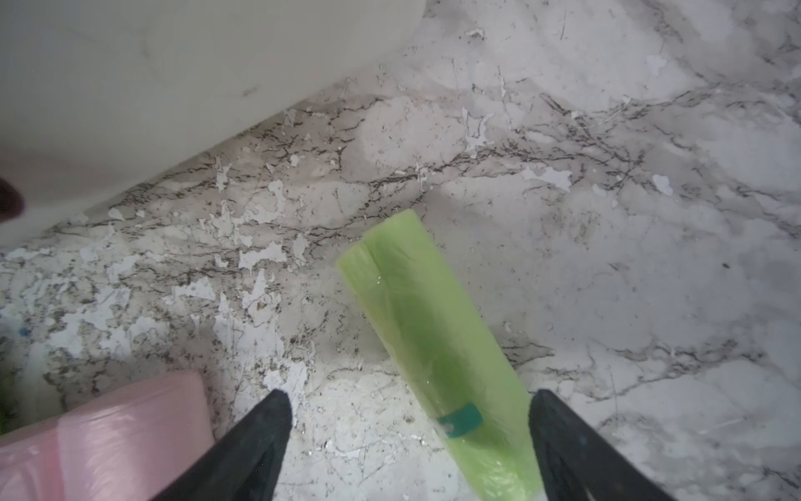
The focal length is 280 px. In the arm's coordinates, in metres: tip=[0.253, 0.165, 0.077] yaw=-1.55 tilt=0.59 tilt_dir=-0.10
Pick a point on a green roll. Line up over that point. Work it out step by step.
Green roll: pixel (438, 340)
Going straight down, the gripper lands at: (398, 377)
Gap right in the image ≈ 0.017 m
Gap up in the image ≈ 0.017 m
Image right, in the arm's axes = (cos(yaw), sin(yaw)) = (cos(-1.55), sin(-1.55)) = (0.021, -1.000)
Image up, in the arm's axes = (-sin(yaw), cos(yaw)) = (1.000, 0.021)
Move = gap right × image right + gap up × image up = 0.017 × (0.021, -1.000) + 0.017 × (1.000, 0.021) = (0.017, -0.017) m
Goal = tip + move = (0.253, 0.165) + (0.017, -0.017) = (0.270, 0.148) m
Length of the move = √(0.017² + (-0.017)²) = 0.024 m
Already lined up (within 0.02 m)? 0.024 ≥ 0.02, so no
